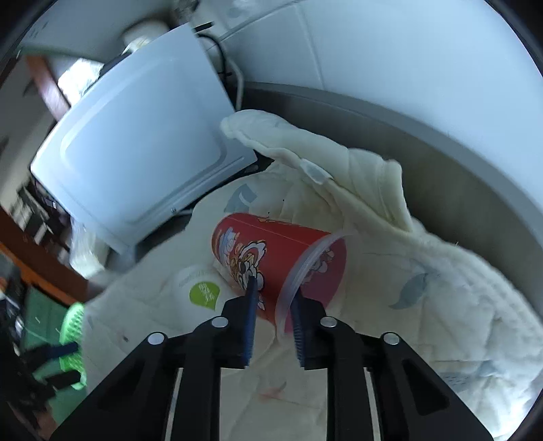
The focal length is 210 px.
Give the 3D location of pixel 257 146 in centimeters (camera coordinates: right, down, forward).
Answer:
(-1.2, -7.2, 16.5)

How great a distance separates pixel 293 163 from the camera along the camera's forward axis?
137 millimetres

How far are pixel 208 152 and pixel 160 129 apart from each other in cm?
7.8

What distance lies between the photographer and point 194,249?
0.254m

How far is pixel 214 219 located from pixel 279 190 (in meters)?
0.090

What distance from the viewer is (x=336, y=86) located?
16.1 cm

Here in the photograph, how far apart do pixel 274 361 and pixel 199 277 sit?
9.6 cm

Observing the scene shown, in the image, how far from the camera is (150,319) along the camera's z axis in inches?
8.53

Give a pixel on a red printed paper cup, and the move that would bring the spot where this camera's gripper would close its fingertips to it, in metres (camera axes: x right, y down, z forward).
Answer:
(272, 248), offset (0.000, -0.026, 0.002)

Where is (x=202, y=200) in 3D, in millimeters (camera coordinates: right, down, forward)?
(-98, -44, 286)

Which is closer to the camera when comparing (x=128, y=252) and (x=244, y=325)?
(x=244, y=325)

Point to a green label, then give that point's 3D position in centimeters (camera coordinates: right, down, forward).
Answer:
(200, 292), at (-5.2, 4.5, 14.5)

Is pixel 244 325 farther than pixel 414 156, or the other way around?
pixel 414 156

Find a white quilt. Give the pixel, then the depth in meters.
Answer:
(441, 305), 0.117 meters

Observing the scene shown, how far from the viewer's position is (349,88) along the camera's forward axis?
0.148 metres

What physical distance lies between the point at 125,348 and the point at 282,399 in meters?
0.219

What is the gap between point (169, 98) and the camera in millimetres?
194

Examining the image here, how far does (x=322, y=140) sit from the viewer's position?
125 mm

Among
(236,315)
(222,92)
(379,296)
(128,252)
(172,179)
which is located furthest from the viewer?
(128,252)

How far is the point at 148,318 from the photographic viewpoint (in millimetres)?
219

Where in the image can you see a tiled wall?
[407, 51]
